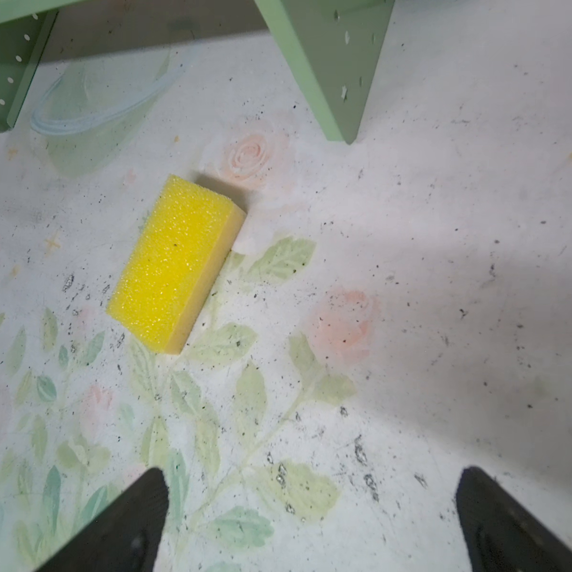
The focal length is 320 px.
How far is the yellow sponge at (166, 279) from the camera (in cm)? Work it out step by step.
True size ≈ 11.4 cm
Opposite edges: (139, 339), (209, 190)
Size in pixels = sqrt((209 - 139)^2 + (339 - 190)^2) = 165 px
Depth = focal length * true size / size in pixels = 320 * 11.4 / 165 = 22.1 cm
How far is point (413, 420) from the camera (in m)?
0.17
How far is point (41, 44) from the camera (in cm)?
43.8
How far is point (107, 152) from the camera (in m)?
0.33
